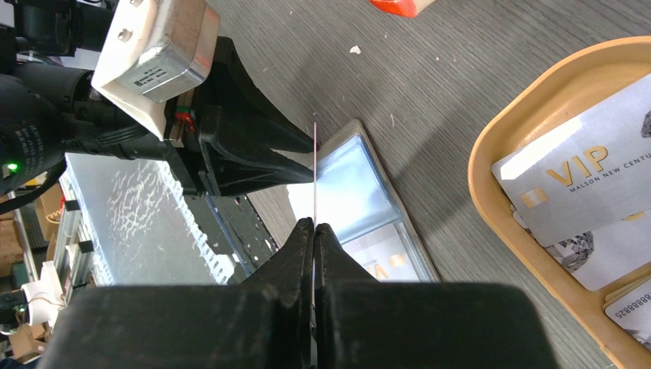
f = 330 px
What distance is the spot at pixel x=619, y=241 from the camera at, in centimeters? 16.1 centimeters
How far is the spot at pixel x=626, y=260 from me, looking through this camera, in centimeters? 16.1 centimeters
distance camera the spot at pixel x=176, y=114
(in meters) 0.182 meters
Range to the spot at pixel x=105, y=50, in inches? 5.6 inches
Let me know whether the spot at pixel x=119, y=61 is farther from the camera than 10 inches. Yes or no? no
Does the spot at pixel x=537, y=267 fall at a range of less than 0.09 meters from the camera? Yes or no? no
